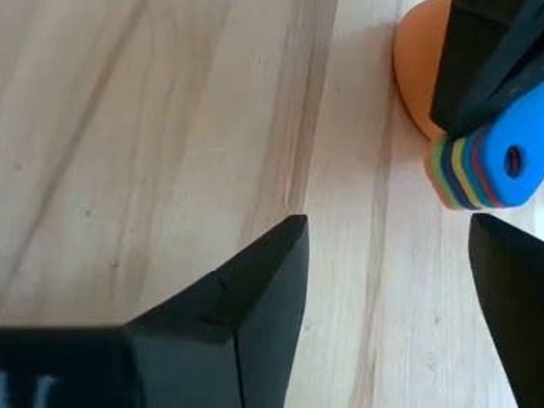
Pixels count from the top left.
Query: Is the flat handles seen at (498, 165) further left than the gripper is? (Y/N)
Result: N
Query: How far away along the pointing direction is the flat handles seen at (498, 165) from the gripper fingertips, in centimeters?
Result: 3.0
